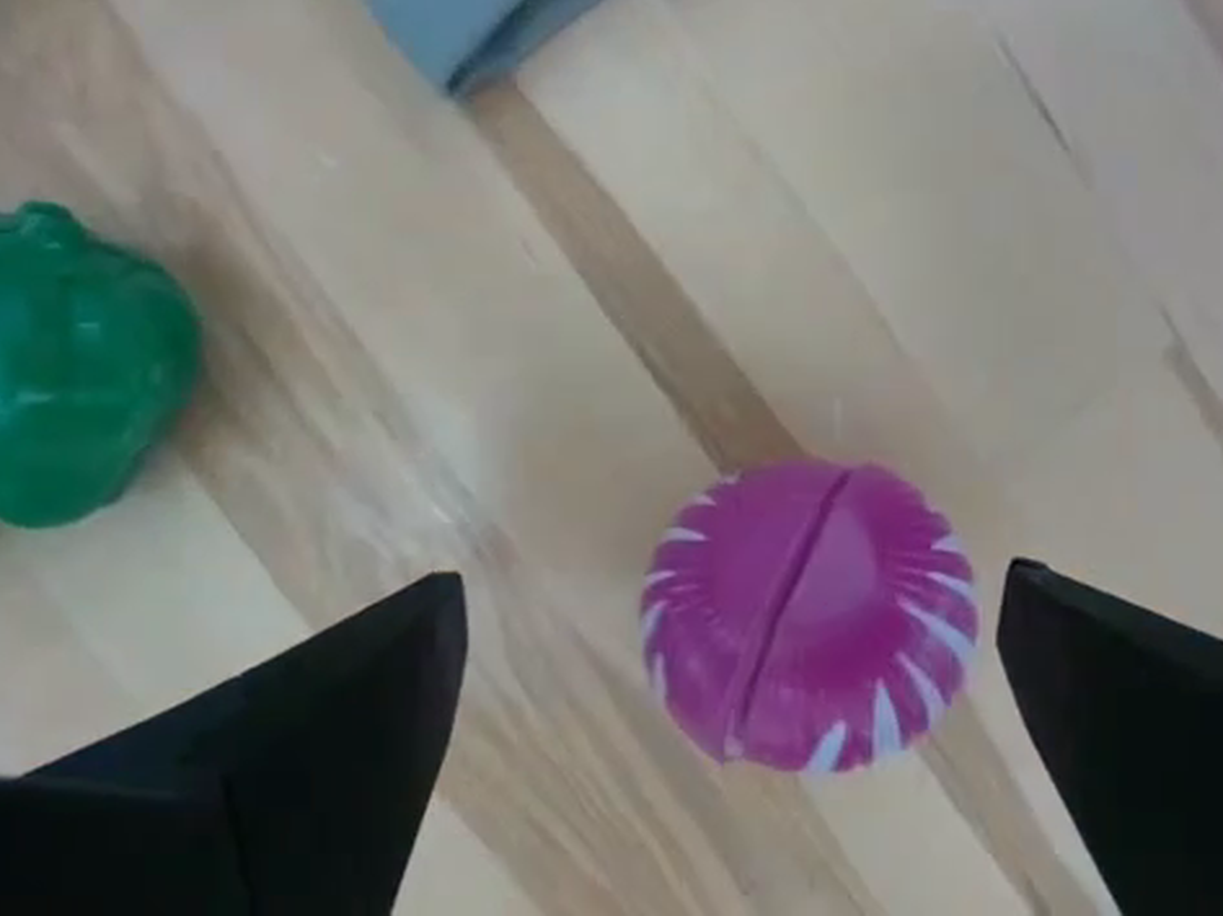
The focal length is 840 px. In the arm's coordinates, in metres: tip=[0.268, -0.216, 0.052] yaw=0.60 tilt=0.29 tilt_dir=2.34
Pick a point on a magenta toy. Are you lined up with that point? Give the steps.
Magenta toy: pixel (810, 619)
Where the gripper would land: (721, 572)
Error right in the picture ≈ 0.014 m
Error up in the picture ≈ -0.006 m
Picture right, in the arm's axes = (cos(yaw), sin(yaw)) = (cos(0.60), sin(0.60)) = (0.825, 0.565)
Picture up, in the arm's axes = (-sin(yaw), cos(yaw)) = (-0.565, 0.825)
Move = error right × picture right + error up × picture up = 0.014 × (0.825, 0.565) + (-0.006) × (-0.565, 0.825) = (0.015, 0.003) m
Goal = tip + move = (0.268, -0.216) + (0.015, 0.003) = (0.283, -0.213) m
Distance to move = √(0.015² + 0.003²) = 0.015 m
Lined up (within 0.02 m)? 0.015 < 0.02, so yes
